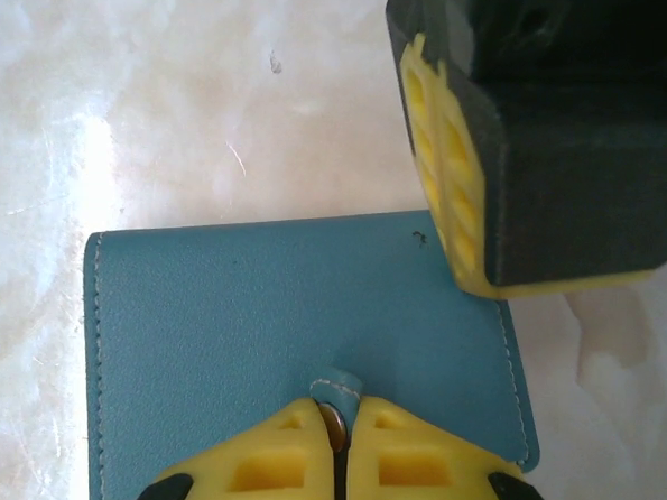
The real-world distance between pixel 225,169 and pixel 19,51 is approximately 7.0 cm.
Pixel 287,211 and pixel 253,360 are 4.7 cm apart.
By my estimate, pixel 225,169 is 13.2 cm from the camera.
By my estimate, pixel 287,211 is 13.2 cm from the camera.
Looking at pixel 666,274 and pixel 253,360, the camera sits closer to pixel 253,360.
From the viewpoint of this photo, pixel 19,51 is 13.2 cm away.
The camera sees pixel 12,264 at a depth of 12.3 cm.
The scene depth at pixel 326,276 is 10.9 cm.
